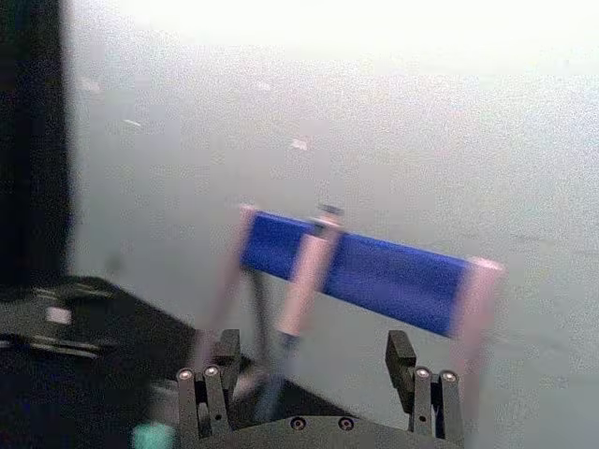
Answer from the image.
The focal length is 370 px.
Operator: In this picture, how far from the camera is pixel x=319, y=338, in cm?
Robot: Pixel x=319, y=338 sits 54.4 cm from the camera.
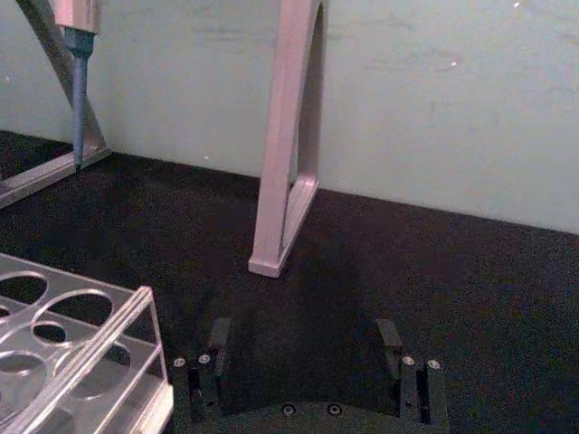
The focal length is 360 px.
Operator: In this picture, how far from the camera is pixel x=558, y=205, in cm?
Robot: Pixel x=558, y=205 sits 37.5 cm from the camera.
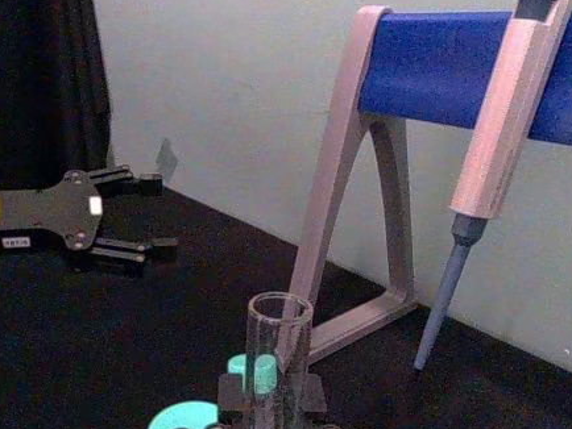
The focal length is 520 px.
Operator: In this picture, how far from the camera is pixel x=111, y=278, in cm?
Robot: Pixel x=111, y=278 sits 55.3 cm from the camera.
